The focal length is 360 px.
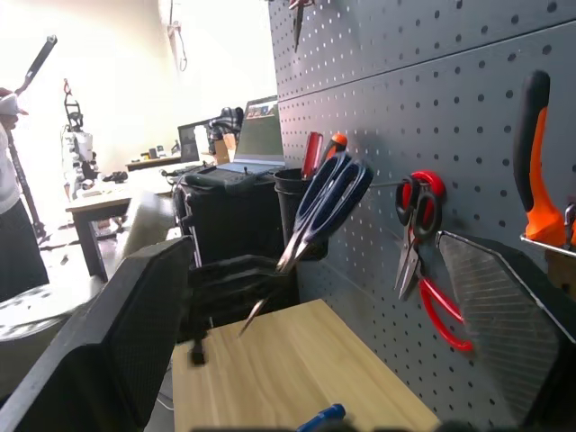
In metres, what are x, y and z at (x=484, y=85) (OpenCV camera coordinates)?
(0.158, -0.103, 0.276)

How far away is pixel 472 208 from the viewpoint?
12.31 inches

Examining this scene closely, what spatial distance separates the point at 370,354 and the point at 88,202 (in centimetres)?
104.4

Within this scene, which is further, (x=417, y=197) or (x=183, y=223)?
(x=183, y=223)

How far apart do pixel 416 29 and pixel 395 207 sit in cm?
18.2

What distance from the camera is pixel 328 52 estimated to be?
50.2cm

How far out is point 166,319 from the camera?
8.4 cm

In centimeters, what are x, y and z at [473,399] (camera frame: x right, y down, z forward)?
(18.7, 18.1, 34.5)

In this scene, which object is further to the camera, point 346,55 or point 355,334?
point 355,334

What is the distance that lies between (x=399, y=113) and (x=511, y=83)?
0.434 feet

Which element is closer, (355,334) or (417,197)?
(417,197)

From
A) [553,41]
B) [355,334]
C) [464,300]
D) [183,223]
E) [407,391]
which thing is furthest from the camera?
[183,223]

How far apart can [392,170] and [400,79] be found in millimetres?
102

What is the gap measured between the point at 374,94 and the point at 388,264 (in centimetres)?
21.0

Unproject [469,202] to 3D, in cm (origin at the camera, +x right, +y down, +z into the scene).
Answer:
(16.5, -1.1, 31.3)

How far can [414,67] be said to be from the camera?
34.3 cm

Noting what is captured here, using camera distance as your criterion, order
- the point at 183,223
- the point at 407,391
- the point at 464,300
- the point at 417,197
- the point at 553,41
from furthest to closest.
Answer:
1. the point at 183,223
2. the point at 407,391
3. the point at 417,197
4. the point at 553,41
5. the point at 464,300

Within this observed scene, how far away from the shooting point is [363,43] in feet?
1.364

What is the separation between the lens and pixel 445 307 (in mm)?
337

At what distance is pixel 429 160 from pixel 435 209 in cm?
5.2

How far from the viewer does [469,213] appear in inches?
12.46

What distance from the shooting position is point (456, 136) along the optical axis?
311 mm

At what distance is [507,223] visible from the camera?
283 mm
